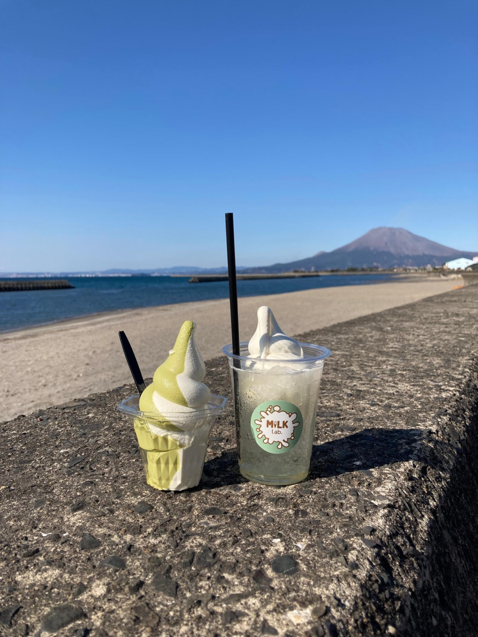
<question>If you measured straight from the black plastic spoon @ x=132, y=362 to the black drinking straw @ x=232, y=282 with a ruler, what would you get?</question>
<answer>Around 120 millimetres, point to point.</answer>
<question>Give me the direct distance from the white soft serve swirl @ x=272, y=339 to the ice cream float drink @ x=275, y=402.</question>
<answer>Best guess: 59 millimetres.</answer>
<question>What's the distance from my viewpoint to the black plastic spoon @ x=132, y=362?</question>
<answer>About 469 millimetres.</answer>
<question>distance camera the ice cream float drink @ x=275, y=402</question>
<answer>About 437 millimetres from the camera.</answer>
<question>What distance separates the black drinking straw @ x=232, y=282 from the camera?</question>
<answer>It's roughly 437 millimetres from the lens.</answer>
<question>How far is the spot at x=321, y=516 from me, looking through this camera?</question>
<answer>Around 414 millimetres.</answer>
